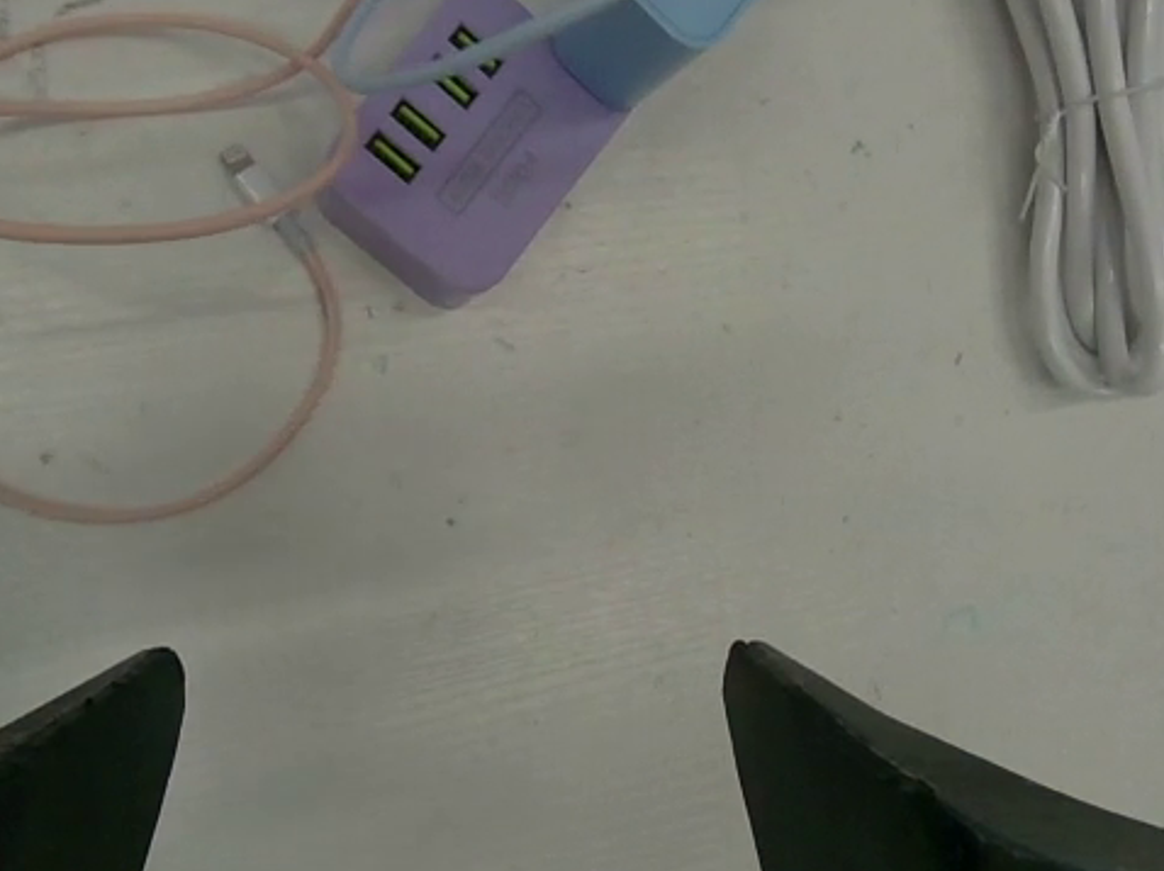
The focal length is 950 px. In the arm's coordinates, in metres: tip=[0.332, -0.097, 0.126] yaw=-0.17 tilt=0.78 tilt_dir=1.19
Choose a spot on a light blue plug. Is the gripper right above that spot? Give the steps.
Light blue plug: pixel (634, 45)
Going straight down, the gripper lands at: (387, 558)
Gap right in the picture ≈ 0.044 m
Gap up in the picture ≈ 0.114 m
Picture right, in the arm's axes = (cos(yaw), sin(yaw)) = (cos(-0.17), sin(-0.17)) = (0.986, -0.169)
Picture up, in the arm's axes = (-sin(yaw), cos(yaw)) = (0.169, 0.986)
Move = gap right * picture right + gap up * picture up = 0.044 * (0.986, -0.169) + 0.114 * (0.169, 0.986) = (0.063, 0.105) m
Goal = tip + move = (0.332, -0.097) + (0.063, 0.105) = (0.395, 0.008) m
Distance to move = sqrt(0.063^2 + 0.105^2) = 0.122 m
Lined up (within 0.02 m)? 0.122 >= 0.02, so no
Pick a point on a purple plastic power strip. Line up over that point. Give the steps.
Purple plastic power strip: pixel (451, 227)
Going straight down, the gripper lands at: (387, 558)
Gap right in the picture ≈ 0.012 m
Gap up in the picture ≈ 0.081 m
Picture right, in the arm's axes = (cos(yaw), sin(yaw)) = (cos(-0.17), sin(-0.17)) = (0.986, -0.169)
Picture up, in the arm's axes = (-sin(yaw), cos(yaw)) = (0.169, 0.986)
Move = gap right * picture right + gap up * picture up = 0.012 * (0.986, -0.169) + 0.081 * (0.169, 0.986) = (0.026, 0.078) m
Goal = tip + move = (0.332, -0.097) + (0.026, 0.078) = (0.358, -0.019) m
Distance to move = sqrt(0.026^2 + 0.078^2) = 0.082 m
Lined up already (within 0.02 m)? 0.082 >= 0.02, so no
